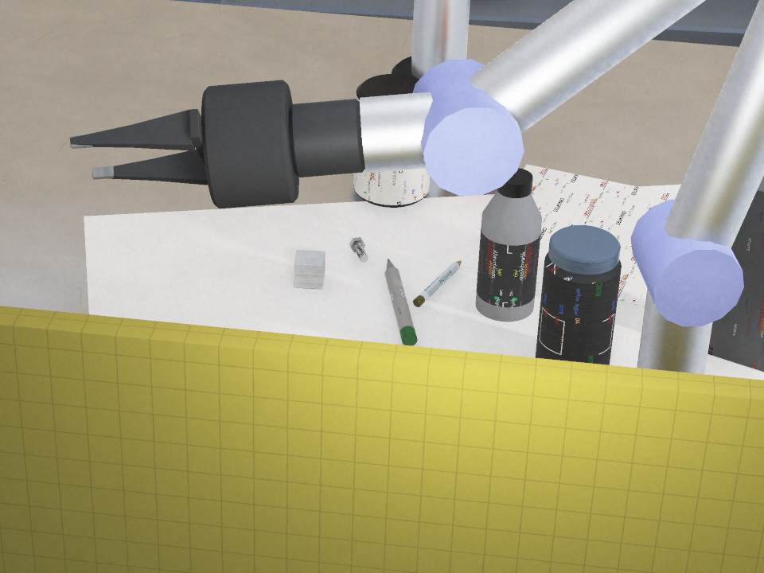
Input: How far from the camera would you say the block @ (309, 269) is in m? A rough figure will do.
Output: 1.6 meters
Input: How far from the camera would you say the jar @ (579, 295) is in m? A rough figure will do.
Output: 1.5 meters
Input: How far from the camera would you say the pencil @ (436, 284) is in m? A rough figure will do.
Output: 1.6 meters
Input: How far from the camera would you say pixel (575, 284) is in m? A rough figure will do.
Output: 1.5 meters
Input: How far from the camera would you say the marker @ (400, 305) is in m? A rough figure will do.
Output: 1.6 meters
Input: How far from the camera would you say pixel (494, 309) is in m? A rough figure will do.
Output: 1.6 meters
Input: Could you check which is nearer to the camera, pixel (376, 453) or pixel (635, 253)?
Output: pixel (376, 453)
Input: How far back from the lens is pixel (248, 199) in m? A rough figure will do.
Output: 1.2 meters
